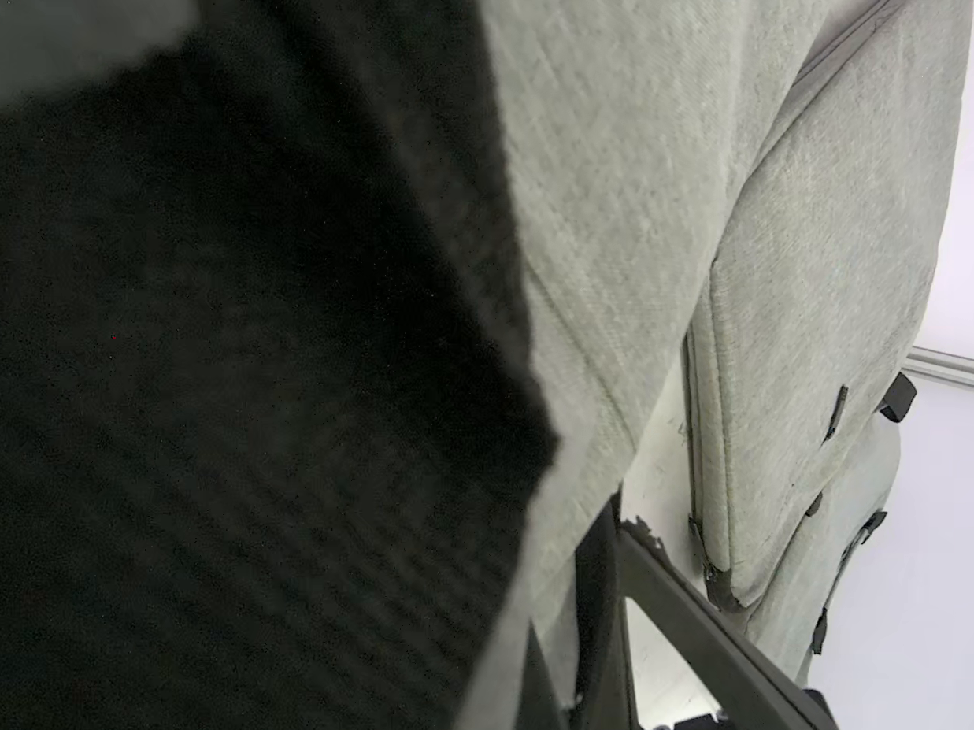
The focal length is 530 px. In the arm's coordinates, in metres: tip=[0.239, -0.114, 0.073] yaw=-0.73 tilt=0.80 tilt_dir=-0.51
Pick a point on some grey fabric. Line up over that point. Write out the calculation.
Grey fabric: at (812, 300)
Spot straight below the gripper: (352, 520)
Offset right in the picture ≈ 0.265 m
Offset up in the picture ≈ 0.009 m
Picture right, in the arm's axes = (cos(yaw), sin(yaw)) = (cos(-0.73), sin(-0.73)) = (0.745, -0.667)
Picture up, in the arm's axes = (-sin(yaw), cos(yaw)) = (0.667, 0.745)
Move = offset right · picture right + offset up · picture up = 0.265 · (0.745, -0.667) + 0.009 · (0.667, 0.745) = (0.203, -0.170) m
Target = tip + move = (0.239, -0.114) + (0.203, -0.170) = (0.442, -0.284) m
Length of the move = √(0.203² + (-0.170)²) = 0.265 m
Lined up to begin with (within 0.02 m)? 0.265 ≥ 0.02, so no
